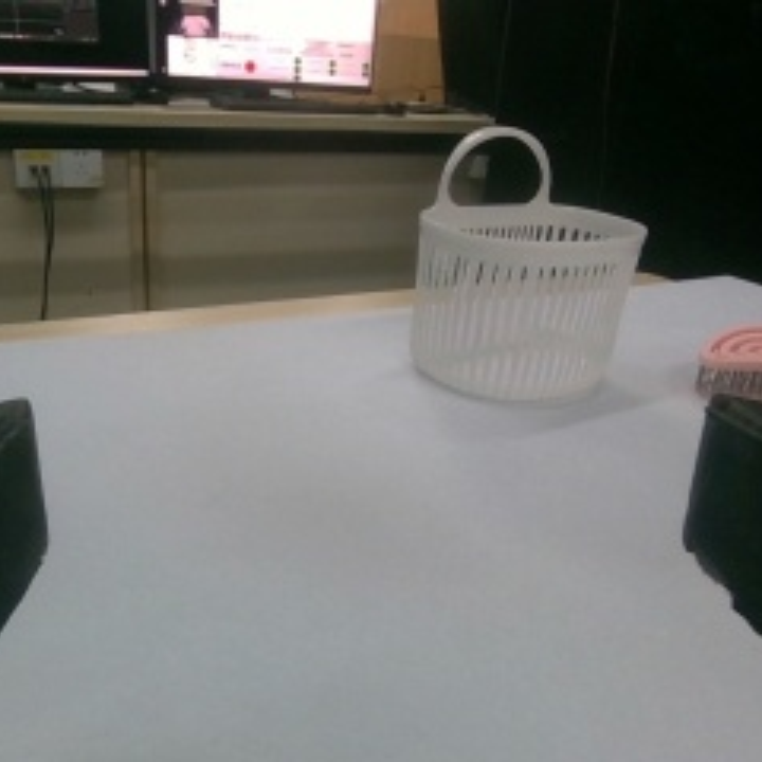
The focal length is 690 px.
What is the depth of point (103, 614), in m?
0.23
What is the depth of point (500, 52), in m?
1.56
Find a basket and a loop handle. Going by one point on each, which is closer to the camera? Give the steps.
Basket: pixel (525, 265), depth ≈ 35.8 cm
Loop handle: pixel (490, 134), depth ≈ 42.2 cm
Compare the depths: 35.8 < 42.2
Answer: basket
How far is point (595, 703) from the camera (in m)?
0.21
